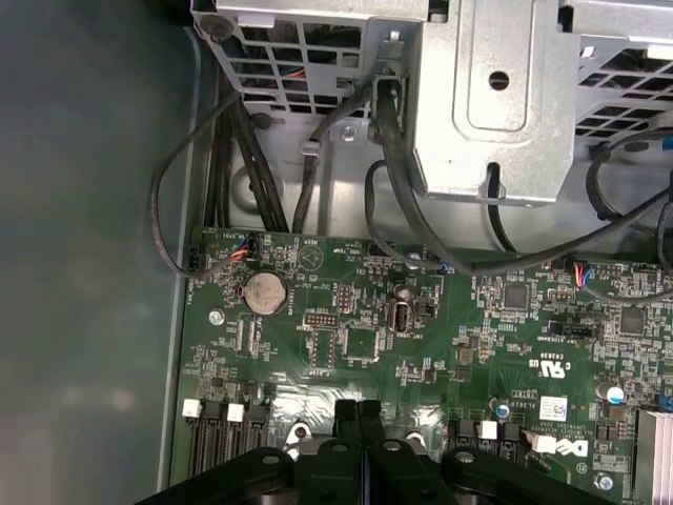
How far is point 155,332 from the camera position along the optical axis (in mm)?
182

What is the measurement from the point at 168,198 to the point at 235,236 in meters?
0.037

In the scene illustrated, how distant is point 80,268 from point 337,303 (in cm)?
11.4

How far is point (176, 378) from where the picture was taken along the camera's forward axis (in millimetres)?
204

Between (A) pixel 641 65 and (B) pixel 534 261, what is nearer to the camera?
(A) pixel 641 65

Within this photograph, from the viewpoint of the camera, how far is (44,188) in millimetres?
106

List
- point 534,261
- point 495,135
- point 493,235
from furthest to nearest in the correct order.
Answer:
1. point 493,235
2. point 534,261
3. point 495,135

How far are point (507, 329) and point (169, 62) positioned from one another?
0.196 m

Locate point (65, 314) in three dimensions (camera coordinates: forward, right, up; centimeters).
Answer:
(11.9, -7.8, -1.6)

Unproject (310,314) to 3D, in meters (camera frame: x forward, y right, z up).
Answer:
(0.206, -0.011, -0.028)

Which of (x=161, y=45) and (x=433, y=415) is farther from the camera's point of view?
(x=433, y=415)

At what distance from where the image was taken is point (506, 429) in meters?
0.185

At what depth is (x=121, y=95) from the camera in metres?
0.139

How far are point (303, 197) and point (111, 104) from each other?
10.4 cm

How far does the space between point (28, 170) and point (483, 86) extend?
0.412ft

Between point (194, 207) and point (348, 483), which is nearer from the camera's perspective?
point (348, 483)

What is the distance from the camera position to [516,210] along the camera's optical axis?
0.718 feet

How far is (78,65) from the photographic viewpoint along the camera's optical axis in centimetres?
11.6

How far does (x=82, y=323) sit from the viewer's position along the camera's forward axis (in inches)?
5.04

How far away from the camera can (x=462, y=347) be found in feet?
0.664

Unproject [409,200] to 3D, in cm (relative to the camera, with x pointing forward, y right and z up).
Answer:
(14.2, 2.6, 1.9)

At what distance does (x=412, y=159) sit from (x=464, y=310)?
0.103 metres

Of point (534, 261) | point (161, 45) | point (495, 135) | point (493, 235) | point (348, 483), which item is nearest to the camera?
point (348, 483)
